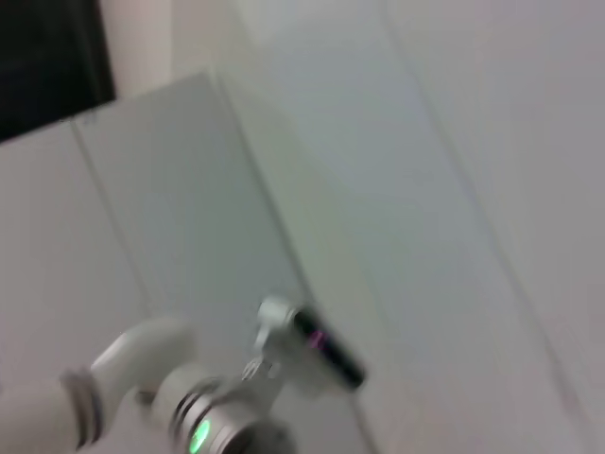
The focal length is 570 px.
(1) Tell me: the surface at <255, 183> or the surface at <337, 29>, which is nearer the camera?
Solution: the surface at <337, 29>
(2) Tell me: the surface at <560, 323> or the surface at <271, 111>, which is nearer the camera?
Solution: the surface at <560, 323>
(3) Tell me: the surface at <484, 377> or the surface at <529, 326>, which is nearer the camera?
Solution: the surface at <529, 326>
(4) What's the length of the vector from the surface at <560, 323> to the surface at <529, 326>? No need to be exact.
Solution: 5 cm
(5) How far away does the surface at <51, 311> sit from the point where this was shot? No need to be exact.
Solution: 124 cm
